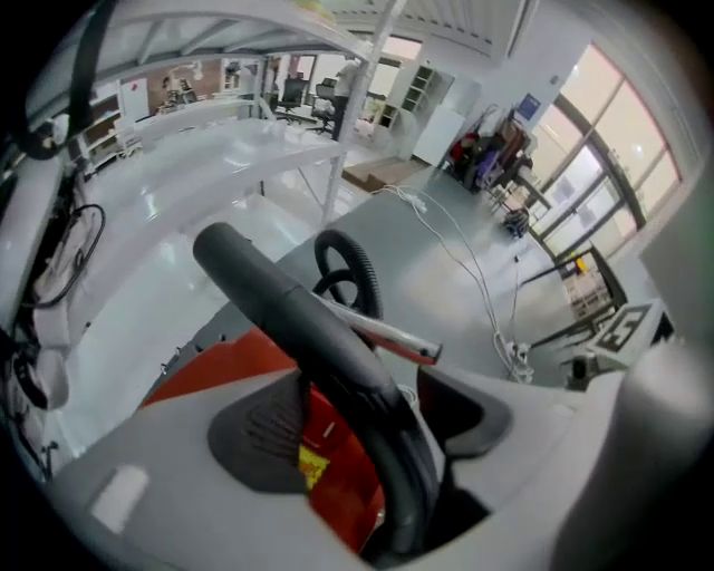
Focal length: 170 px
How far off is the point at (486, 181) from the point at (433, 234), in millimetres? A rough figure will do. Reply in plain English. The Euclidean distance from the point at (433, 234) to the point at (486, 181) measures 2596 mm.
Using depth, how far is the point at (333, 177) from the point at (498, 322), in millimetres? A rough figure will do. Reply in plain English. The 3D distance between the point at (333, 177) and the point at (498, 322) comes to 1204 mm.
camera to the point at (457, 274) distance pls
Report lengths in millimetres. A rough figure will do. Reply in plain English. The distance between the lens and the point at (457, 274) is 939 mm.
Could you estimate how far the point at (289, 213) is from the camera, in millimetres? A rough figure will do. Reply in plain English. The depth of the point at (289, 213) is 921 mm.
Which of the two, the point at (433, 234) or the point at (333, 177), is further from the camera? Reply in plain English. Given the point at (433, 234) and the point at (333, 177), the farther one from the lens is the point at (433, 234).
